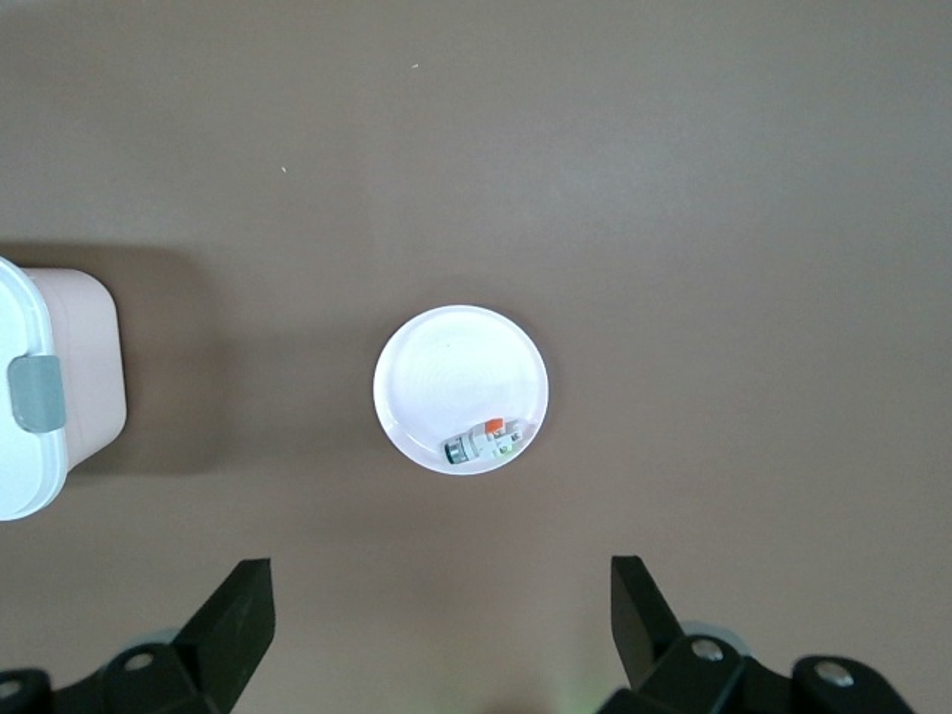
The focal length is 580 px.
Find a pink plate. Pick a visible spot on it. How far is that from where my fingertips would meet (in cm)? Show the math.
Where the fingertips would meet: pixel (441, 568), depth ≈ 16.4 cm
Pink plate: pixel (430, 371), depth ≈ 61.9 cm
Ahead = object depth - fingertip depth = 61.9 - 16.4 = 45.5 cm
Right of the fingertips ≈ -4.1 cm
Down from the fingertips ≈ -4.7 cm
Straight-line distance = √(ahead² + right² + down²) = √(45.5² + (-4.1)² + (-4.7)²) = 45.9 cm
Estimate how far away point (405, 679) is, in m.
0.700
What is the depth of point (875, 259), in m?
0.586
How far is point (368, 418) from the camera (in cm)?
63.7
